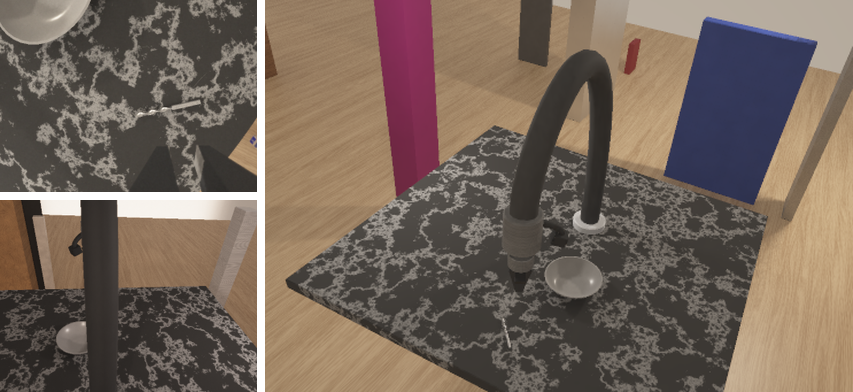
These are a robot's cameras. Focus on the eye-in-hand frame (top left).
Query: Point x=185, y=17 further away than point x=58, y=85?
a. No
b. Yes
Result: a. No
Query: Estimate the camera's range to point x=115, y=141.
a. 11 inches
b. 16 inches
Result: a. 11 inches
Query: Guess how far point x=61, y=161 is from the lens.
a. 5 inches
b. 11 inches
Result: b. 11 inches
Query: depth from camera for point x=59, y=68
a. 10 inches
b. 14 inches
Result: a. 10 inches
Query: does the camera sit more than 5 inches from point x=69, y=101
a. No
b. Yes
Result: b. Yes
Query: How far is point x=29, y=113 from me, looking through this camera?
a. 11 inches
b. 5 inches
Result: a. 11 inches
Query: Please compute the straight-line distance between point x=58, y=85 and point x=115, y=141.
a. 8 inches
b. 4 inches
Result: b. 4 inches
